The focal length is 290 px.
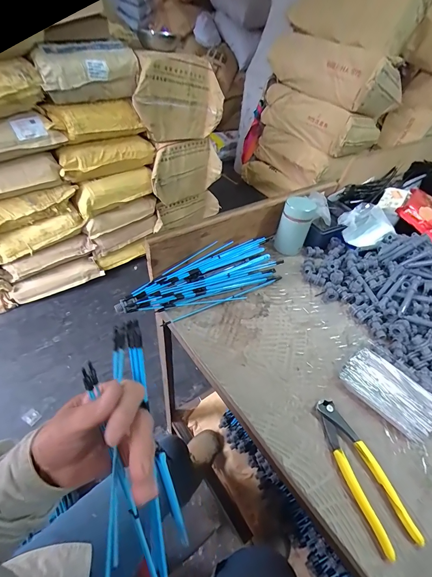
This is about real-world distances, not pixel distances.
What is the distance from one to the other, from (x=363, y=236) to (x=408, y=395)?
1.115 ft

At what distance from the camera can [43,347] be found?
1240 millimetres

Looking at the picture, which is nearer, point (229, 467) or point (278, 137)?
point (229, 467)

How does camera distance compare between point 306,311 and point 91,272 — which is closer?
point 306,311

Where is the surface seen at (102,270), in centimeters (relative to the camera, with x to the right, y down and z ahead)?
(-59.1, -9.1, 149.7)

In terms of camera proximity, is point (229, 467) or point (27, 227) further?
point (27, 227)

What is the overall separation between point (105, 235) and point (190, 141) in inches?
24.59

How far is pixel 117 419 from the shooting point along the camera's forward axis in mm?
206

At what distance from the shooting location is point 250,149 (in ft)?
7.299

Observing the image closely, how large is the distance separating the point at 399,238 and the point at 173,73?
3.622ft

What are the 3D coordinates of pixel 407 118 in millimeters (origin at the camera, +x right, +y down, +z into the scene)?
(1212, -1075, 1824)

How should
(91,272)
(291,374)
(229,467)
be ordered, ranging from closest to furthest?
(291,374) → (229,467) → (91,272)

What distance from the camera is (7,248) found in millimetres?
1185

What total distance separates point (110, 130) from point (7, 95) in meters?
0.396

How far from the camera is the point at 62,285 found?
55.45 inches

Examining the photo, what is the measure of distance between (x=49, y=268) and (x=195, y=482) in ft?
3.618

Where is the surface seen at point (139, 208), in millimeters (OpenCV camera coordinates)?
(-393, -412, 1478)

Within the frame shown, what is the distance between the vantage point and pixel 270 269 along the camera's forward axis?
0.589m

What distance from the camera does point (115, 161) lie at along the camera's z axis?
1.260 meters

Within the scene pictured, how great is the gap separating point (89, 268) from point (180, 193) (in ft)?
2.053

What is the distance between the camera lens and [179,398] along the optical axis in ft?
3.802

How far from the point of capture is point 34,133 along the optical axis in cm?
106.6

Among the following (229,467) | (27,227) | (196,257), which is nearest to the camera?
(196,257)
